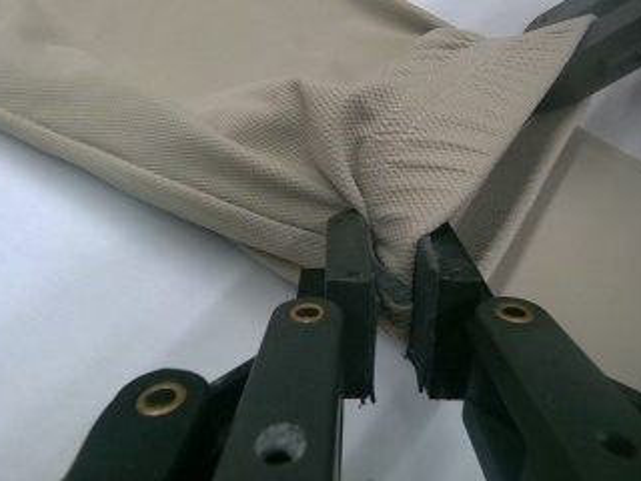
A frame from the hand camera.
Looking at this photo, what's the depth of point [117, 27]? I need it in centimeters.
19.7 cm
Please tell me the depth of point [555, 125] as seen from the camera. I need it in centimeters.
16.1 cm
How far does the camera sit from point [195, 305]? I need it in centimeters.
12.8 cm
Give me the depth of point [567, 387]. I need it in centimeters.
5.3 cm
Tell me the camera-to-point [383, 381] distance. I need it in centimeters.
11.5 cm
